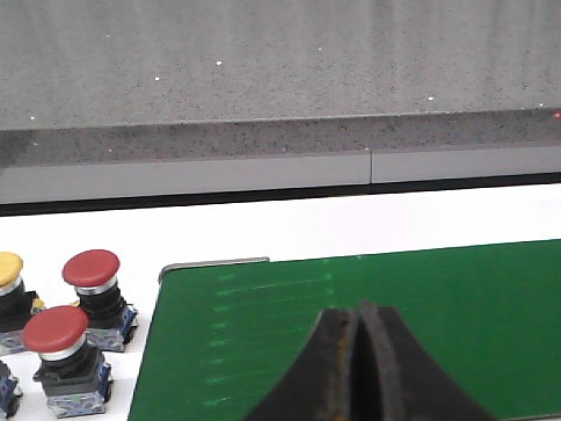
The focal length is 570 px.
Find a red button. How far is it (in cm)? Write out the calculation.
Location: (92, 268)
Edge pixels: (64, 268), (118, 268)
Size in the image = 118 - 64 = 54 px
Physical size ≈ 3.7 cm
Distance from the camera = focal length * physical size / size in the image = 570 * 3.7 / 54 = 39.1 cm
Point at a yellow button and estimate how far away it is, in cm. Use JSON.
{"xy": [1, 266], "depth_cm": 41.1}
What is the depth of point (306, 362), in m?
0.091
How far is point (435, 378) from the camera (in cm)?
8.4
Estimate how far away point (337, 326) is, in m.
0.104
